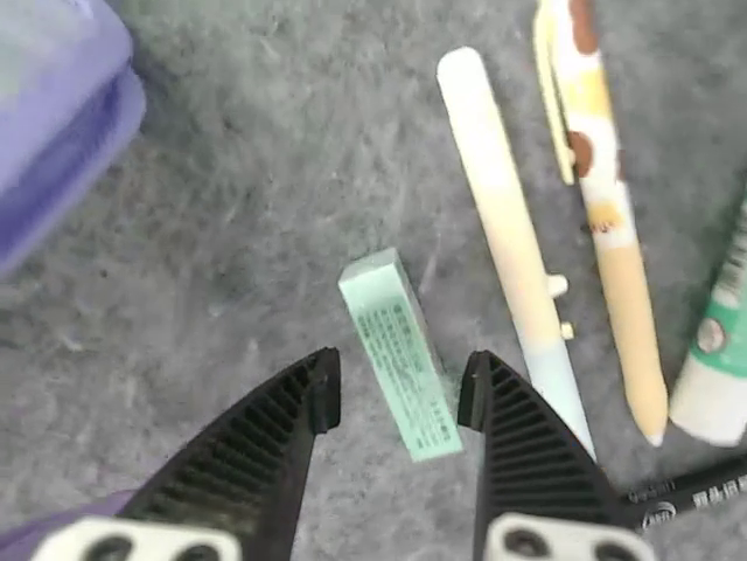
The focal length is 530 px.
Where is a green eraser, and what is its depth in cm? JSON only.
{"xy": [403, 352], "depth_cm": 14.0}
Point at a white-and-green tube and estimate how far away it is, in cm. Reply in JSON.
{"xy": [714, 339], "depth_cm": 14.6}
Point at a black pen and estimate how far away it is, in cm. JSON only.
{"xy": [689, 497], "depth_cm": 16.8}
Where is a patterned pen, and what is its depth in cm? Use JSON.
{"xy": [598, 175], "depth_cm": 13.5}
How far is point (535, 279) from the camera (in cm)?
14.3
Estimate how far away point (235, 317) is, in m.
0.153
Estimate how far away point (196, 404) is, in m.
0.161
